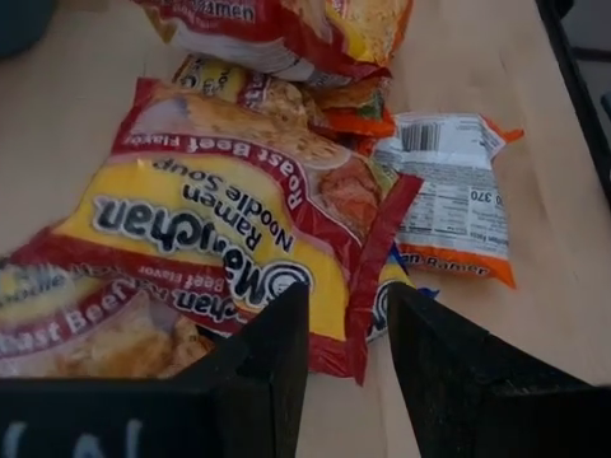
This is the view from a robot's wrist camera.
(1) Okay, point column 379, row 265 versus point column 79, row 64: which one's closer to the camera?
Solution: point column 379, row 265
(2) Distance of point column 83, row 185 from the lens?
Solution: approx. 259 mm
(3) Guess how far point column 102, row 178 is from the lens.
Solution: approx. 159 mm
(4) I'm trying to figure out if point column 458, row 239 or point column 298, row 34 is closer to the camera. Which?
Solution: point column 298, row 34
